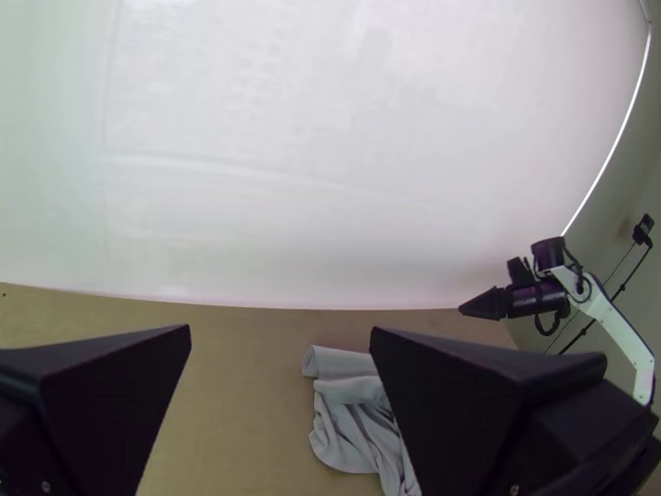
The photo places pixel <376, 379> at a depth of 19.0 inches.
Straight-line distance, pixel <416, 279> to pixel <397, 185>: 10.9 inches.
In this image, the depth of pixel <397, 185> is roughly 20.4 inches.
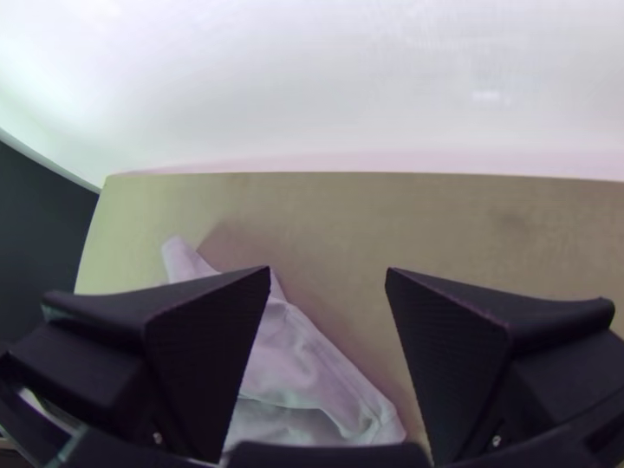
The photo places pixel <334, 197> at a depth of 10.9 inches.
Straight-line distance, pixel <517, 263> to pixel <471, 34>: 6.3 inches.
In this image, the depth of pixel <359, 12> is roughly 5.6 inches.
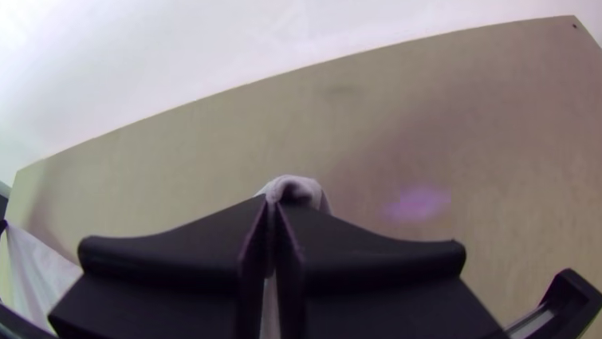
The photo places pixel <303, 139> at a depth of 8.2 inches.
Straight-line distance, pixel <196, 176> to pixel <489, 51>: 11.1 inches.
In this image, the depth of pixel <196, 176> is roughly 9.0 inches.
